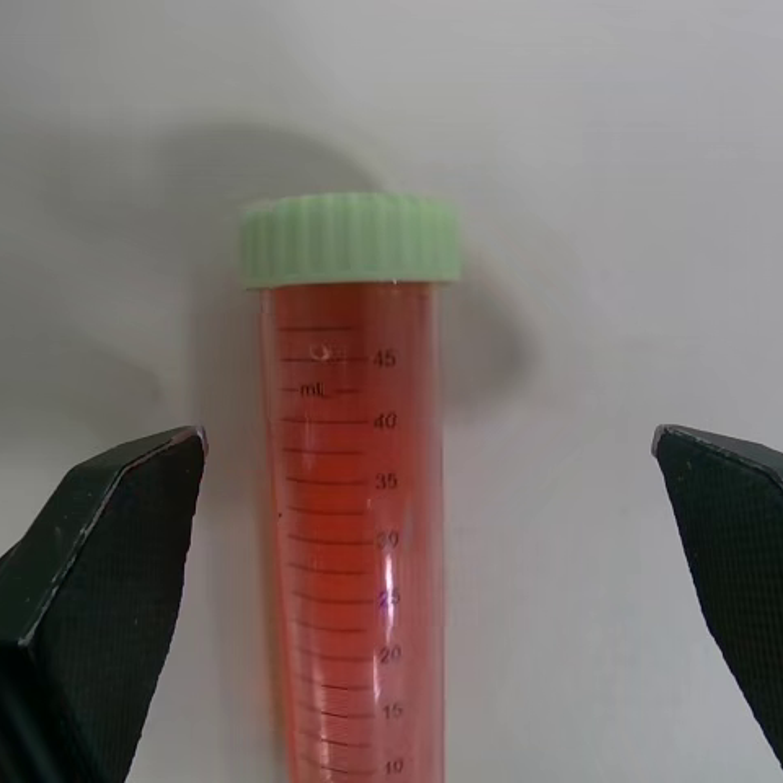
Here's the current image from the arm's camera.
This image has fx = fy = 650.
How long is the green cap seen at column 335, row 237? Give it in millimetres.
33 millimetres
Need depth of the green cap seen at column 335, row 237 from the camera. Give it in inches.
3.6 inches
